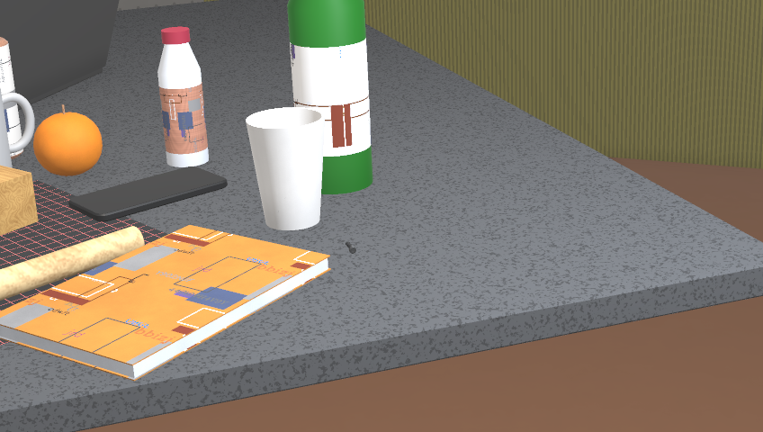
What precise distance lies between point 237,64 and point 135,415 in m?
1.001

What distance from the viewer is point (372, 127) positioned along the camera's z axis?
1.521 m

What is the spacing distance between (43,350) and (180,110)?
46.1cm

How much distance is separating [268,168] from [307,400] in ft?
5.448

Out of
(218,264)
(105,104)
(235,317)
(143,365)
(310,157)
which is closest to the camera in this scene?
(143,365)

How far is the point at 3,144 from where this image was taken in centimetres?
138.1

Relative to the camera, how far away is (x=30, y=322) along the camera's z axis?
0.999 meters

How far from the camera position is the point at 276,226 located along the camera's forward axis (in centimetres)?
120.7

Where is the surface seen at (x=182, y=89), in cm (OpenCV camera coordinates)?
(-21.3, -13.5, 137.6)

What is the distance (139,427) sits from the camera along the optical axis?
8.876 ft

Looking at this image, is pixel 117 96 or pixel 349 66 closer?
pixel 349 66

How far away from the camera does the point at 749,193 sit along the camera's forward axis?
3.910m

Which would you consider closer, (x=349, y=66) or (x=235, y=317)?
(x=235, y=317)

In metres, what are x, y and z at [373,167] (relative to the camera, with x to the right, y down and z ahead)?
(-0.008, -0.051, 1.374)

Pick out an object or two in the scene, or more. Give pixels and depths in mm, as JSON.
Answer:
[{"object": "cup", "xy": [288, 165], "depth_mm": 1176}, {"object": "bottle", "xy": [182, 101], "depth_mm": 1381}]

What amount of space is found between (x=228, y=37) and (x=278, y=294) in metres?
1.061

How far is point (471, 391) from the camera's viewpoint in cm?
279.1

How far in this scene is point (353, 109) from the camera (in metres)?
1.275
